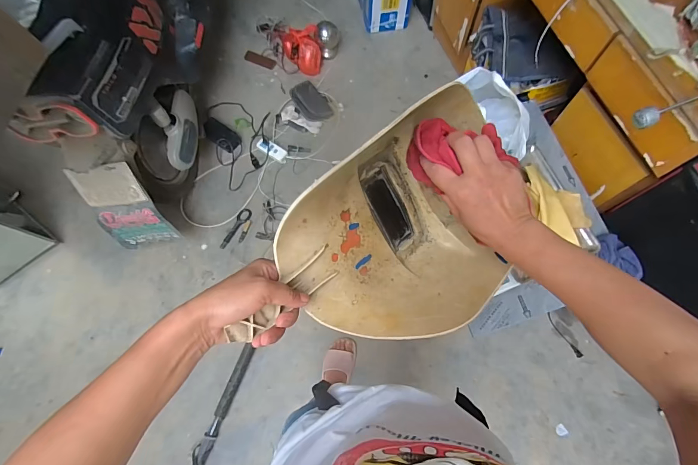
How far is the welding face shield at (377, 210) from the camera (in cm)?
41.9
